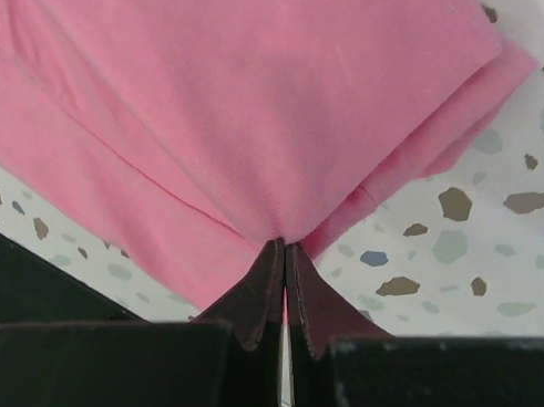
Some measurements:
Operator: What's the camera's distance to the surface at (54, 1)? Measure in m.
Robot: Around 0.175 meters.
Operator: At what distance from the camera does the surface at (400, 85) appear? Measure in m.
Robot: Around 0.173 meters.
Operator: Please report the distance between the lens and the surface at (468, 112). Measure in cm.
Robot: Around 17.5 centimeters.
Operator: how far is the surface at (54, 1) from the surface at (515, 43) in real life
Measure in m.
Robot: Around 0.190 meters.
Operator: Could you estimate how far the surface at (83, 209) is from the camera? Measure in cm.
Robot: Around 28.5 centimeters.
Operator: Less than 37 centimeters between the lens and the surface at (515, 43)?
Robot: Yes.
